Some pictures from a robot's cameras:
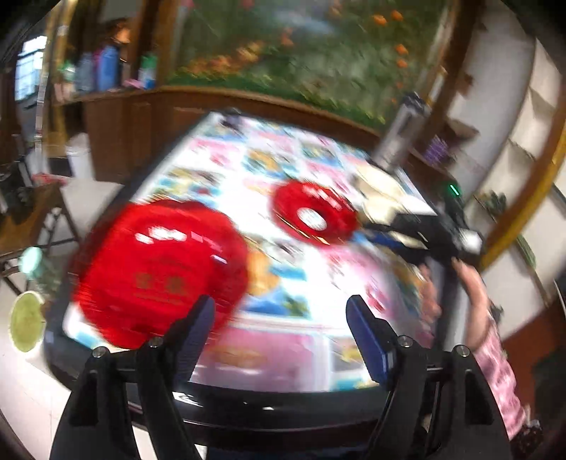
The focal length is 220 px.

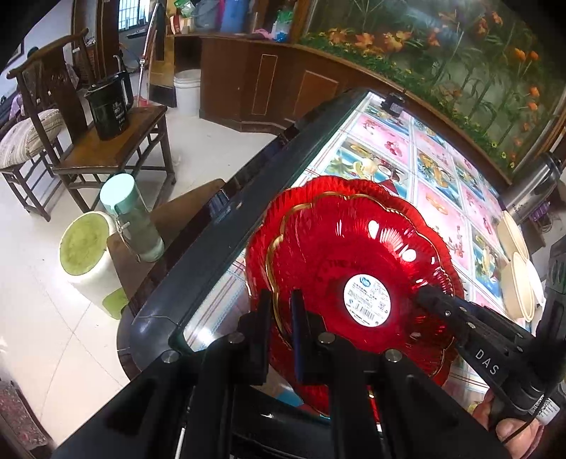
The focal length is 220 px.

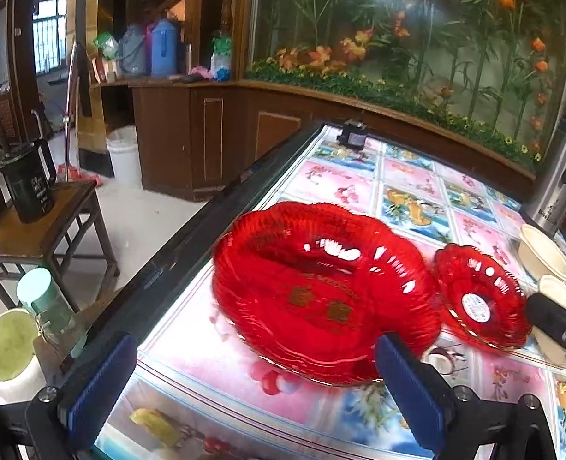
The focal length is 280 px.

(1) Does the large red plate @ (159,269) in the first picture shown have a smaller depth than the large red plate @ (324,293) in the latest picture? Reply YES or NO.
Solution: YES
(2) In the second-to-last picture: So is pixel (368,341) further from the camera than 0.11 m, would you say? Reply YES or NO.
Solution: YES
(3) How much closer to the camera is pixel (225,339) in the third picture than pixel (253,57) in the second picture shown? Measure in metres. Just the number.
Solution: 0.782
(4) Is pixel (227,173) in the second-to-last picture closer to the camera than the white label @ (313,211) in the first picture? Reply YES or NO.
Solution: NO
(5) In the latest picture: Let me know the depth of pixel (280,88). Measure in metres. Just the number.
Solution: 1.299
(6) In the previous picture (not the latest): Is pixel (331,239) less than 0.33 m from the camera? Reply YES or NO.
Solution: YES
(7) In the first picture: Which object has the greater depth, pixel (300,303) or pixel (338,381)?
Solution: pixel (300,303)
